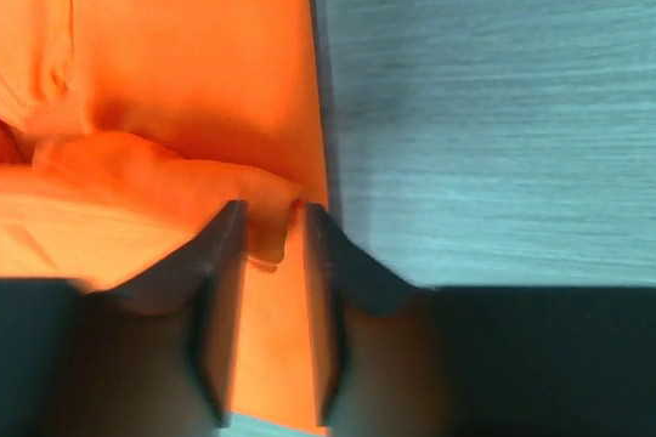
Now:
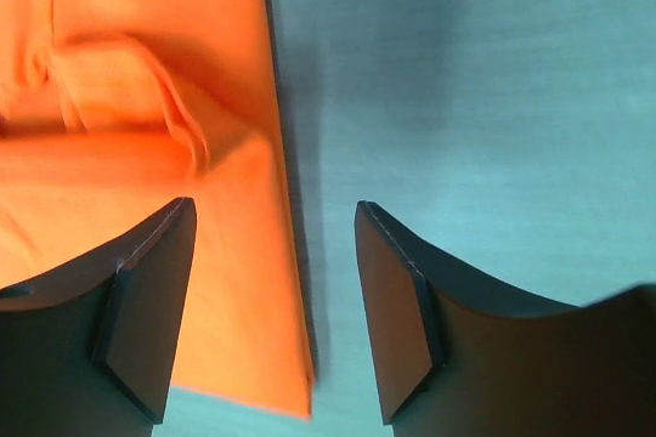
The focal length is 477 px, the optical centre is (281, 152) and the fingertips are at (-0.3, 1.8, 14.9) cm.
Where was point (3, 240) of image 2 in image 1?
[18, 256]
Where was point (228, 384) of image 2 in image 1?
[263, 407]
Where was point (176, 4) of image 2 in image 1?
[209, 18]
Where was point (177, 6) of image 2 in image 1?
[211, 20]
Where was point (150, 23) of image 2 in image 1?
[179, 36]
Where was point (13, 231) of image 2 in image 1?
[34, 248]
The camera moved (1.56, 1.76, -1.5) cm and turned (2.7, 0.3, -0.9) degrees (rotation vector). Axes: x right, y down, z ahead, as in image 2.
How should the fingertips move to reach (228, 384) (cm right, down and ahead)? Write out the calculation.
Match in image 1: (263, 407)
Lens distortion: small
Corrected for the turn = (263, 407) rotated by (-2.7, -0.3, 0.9) degrees = (256, 436)
Parallax in y = 436 − 384 = 52 px
Pixels from centre = 436 − 152 = 284 px
Depth = (focal length × move down − pixels from centre × move ahead) ÷ parallax = (477 × 1.76 − 284 × (-1.5)) ÷ 52 = (839.52 − (-426)) ÷ 52 = 1265.52 ÷ 52 = 24.3 cm
Right of the camera = (x − centre x) × depth ÷ focal length = (228 − 281) × 24.3 ÷ 477 = -2.7 cm
Down from the camera = (y − centre y) × depth ÷ focal length = (384 − 152) × 24.3 ÷ 477 = 11.8 cm
From the fingertips = (right, down, depth) − fingertips = (-2.7, 11.8, 24.3) − (-0.3, 1.8, 14.9) = (-2.4, 10.0, 9.4) cm
Between the fingers? no
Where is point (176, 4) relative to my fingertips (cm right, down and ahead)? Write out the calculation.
Match in image 1: (209, 18)
Lens distortion: small
Corrected for the turn = (209, 18) rotated by (-2.7, -0.3, 0.9) degrees = (209, 41)
Parallax in y = 41 − 4 = 37 px
Pixels from centre = 41 − 152 = -111 px
Depth = (focal length × move down − pixels from centre × move ahead) ÷ parallax = (477 × 1.76 − (-111) × (-1.5)) ÷ 37 = (839.52 − 166.5) ÷ 37 = 673.02 ÷ 37 = 18.2 cm
Right of the camera = (x − centre x) × depth ÷ focal length = (176 − 281) × 18.2 ÷ 477 = -4.0 cm
Down from the camera = (y − centre y) × depth ÷ focal length = (4 − 152) × 18.2 ÷ 477 = -5.6 cm
From the fingertips = (right, down, depth) − fingertips = (-4.0, -5.6, 18.2) − (-0.3, 1.8, 14.9) = (-3.7, -7.4, 3.3) cm
Between the fingers? no
